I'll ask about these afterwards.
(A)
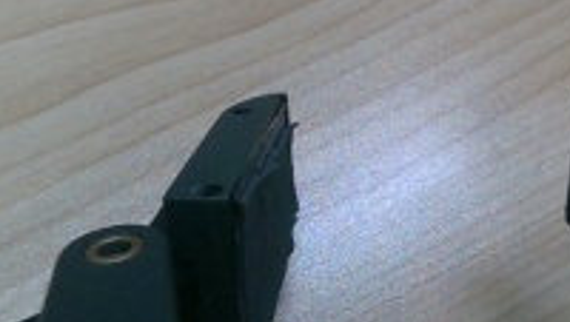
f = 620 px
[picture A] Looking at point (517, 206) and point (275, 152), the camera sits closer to point (275, 152).
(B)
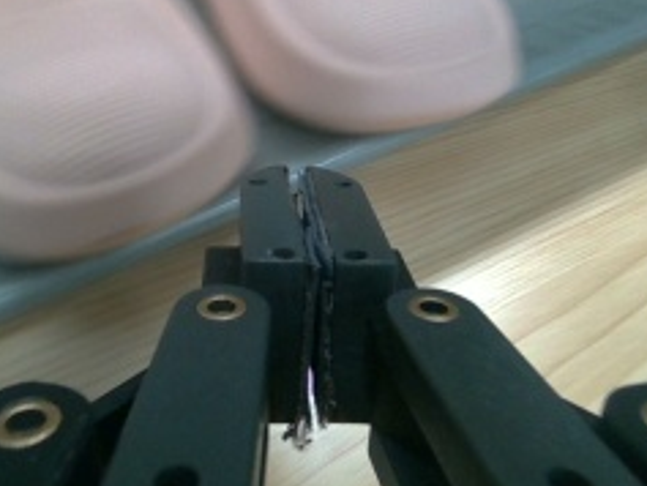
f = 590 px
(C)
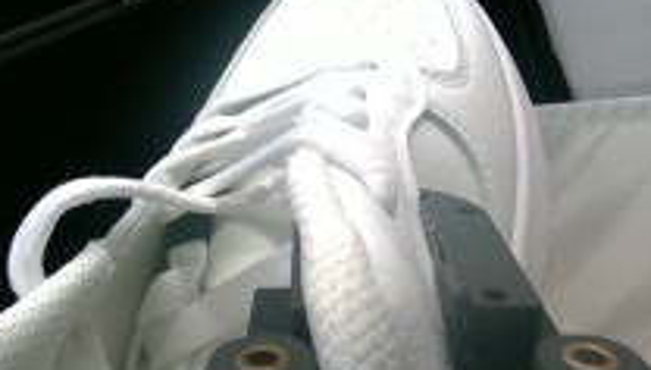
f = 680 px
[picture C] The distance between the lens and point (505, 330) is 0.073 m.
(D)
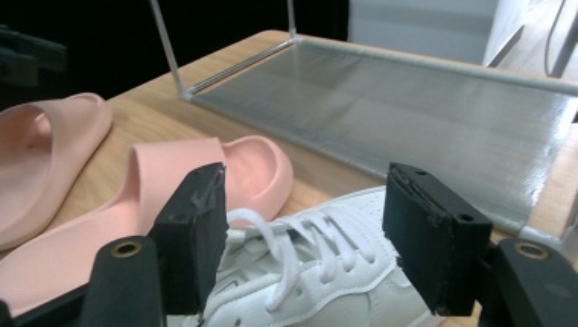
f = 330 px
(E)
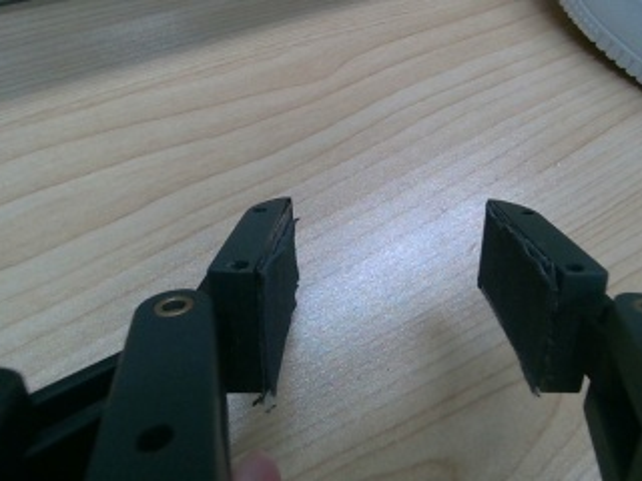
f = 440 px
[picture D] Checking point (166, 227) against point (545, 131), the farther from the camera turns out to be point (545, 131).
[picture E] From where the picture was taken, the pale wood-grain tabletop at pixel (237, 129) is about 0.143 m away.
